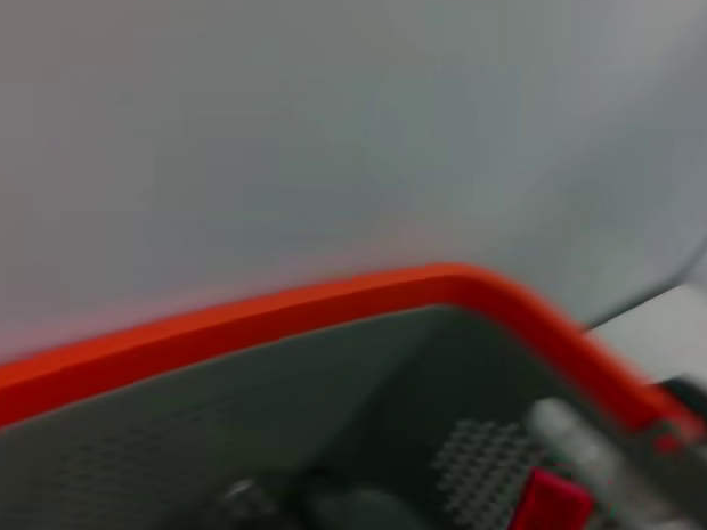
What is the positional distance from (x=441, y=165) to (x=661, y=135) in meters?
0.22

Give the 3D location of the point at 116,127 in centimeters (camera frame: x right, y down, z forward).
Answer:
(-7.1, -4.2, 21.1)

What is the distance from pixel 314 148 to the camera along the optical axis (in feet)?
0.87

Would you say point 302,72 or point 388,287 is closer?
point 302,72

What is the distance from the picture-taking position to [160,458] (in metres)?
0.31

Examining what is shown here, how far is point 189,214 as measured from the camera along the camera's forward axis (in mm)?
249

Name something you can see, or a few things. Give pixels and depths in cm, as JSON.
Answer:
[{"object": "orange-rimmed grey container", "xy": [330, 304], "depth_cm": 31.2}]

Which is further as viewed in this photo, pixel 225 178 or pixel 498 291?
pixel 498 291

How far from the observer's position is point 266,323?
11.59 inches

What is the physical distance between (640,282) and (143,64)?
0.58m

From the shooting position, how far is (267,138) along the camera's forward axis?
248mm

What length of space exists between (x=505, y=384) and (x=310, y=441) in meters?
0.11

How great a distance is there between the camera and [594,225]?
48.9cm

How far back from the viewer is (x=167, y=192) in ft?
0.78

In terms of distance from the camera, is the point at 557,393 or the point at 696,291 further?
the point at 696,291

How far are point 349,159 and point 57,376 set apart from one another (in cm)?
13.6

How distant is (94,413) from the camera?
26.2 centimetres

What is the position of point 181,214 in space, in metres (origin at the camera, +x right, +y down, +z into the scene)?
(-0.061, -0.018, 0.247)
